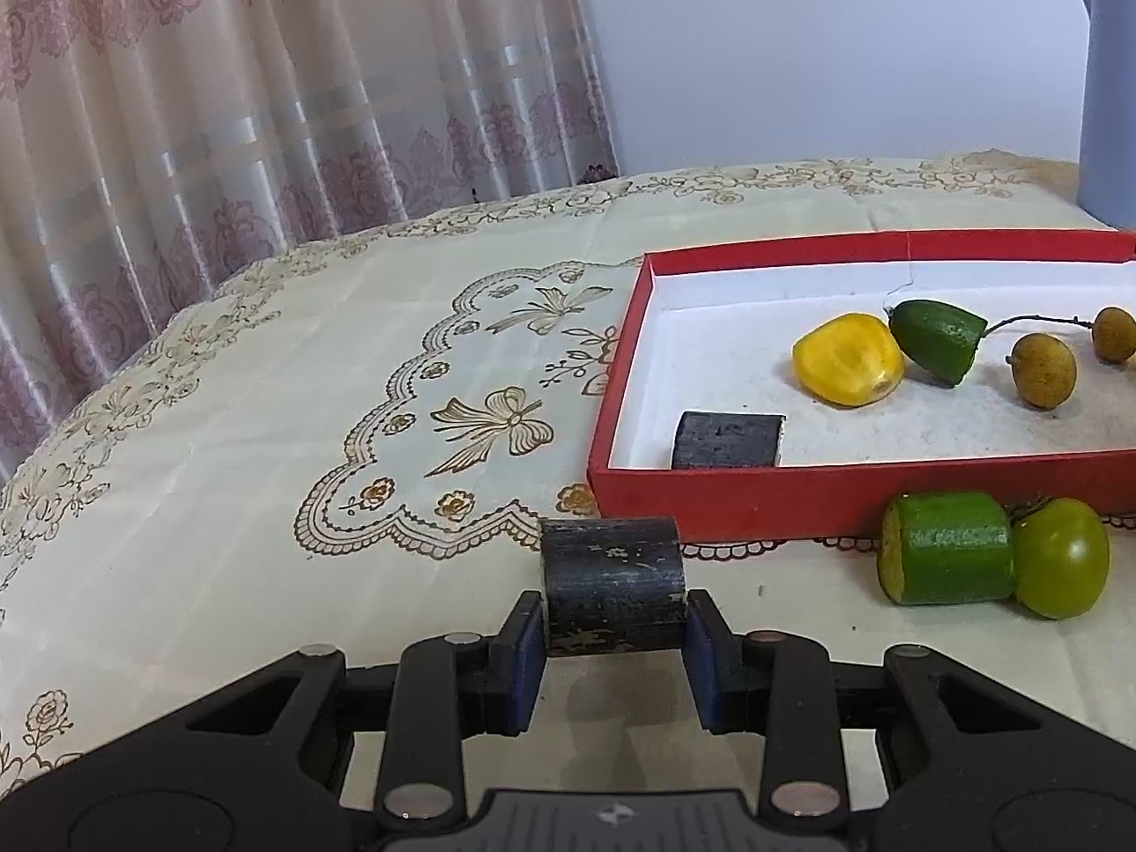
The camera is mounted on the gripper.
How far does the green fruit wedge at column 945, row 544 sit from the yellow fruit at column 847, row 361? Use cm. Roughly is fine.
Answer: 11
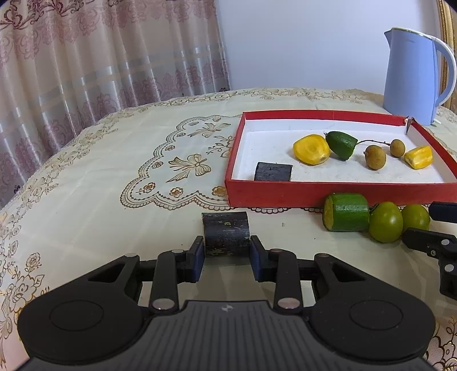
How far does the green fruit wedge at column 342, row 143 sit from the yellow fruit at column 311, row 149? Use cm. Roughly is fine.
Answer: 4
